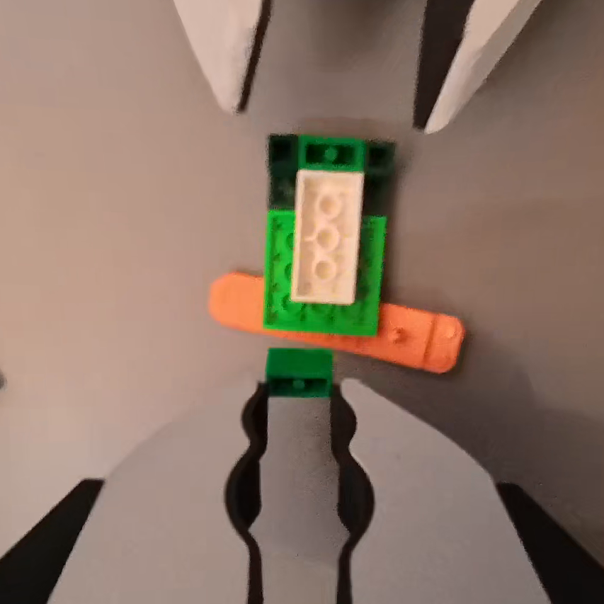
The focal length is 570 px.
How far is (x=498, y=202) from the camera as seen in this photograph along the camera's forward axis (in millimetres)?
171

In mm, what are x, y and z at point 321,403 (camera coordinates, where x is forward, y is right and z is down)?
(175, 6, 33)

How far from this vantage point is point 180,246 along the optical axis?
17.4cm

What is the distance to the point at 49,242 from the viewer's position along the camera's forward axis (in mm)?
175

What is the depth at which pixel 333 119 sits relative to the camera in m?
0.171

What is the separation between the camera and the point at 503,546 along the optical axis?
7.8 cm

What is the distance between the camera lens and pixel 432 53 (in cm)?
12.6

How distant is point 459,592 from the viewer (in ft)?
0.228

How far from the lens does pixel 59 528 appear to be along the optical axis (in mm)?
79

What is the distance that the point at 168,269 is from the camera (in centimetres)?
17.4
